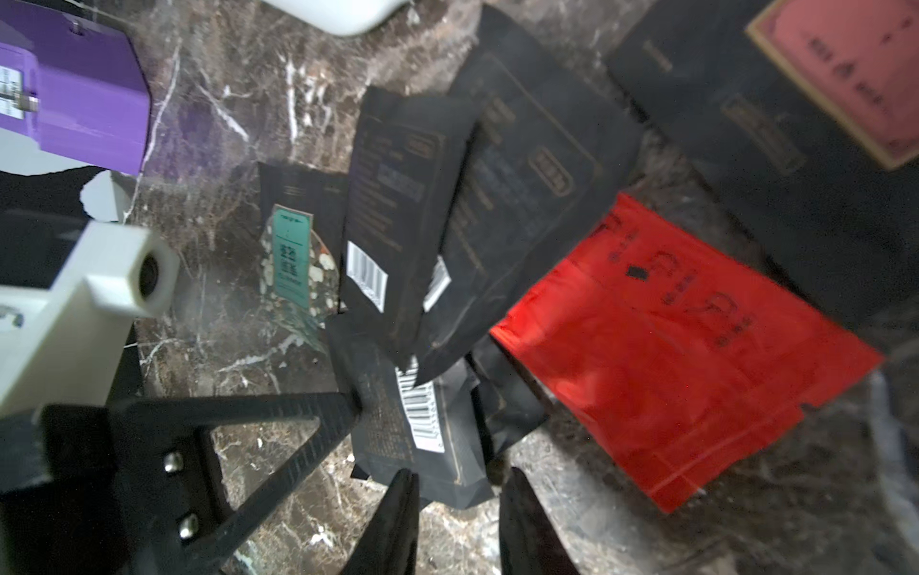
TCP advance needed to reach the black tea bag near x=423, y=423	2.8 cm
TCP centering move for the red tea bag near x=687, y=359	5.3 cm to the right / 4.2 cm up
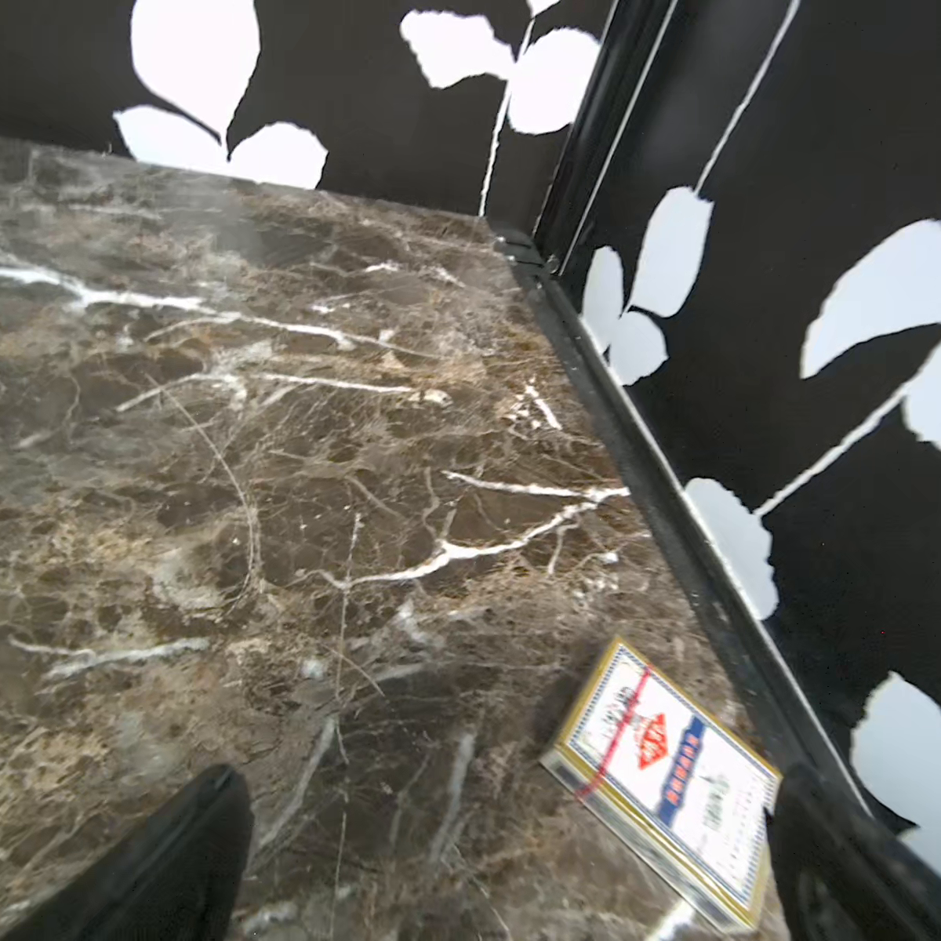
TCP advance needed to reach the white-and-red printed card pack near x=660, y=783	7.1 cm
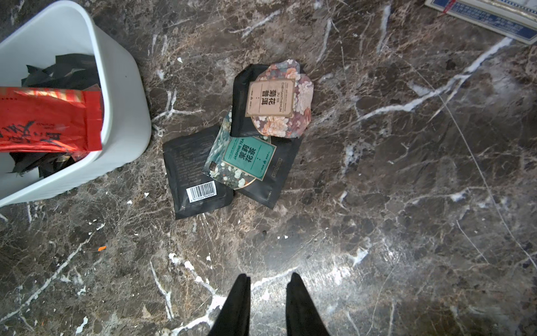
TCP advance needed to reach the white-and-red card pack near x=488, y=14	13.5 cm
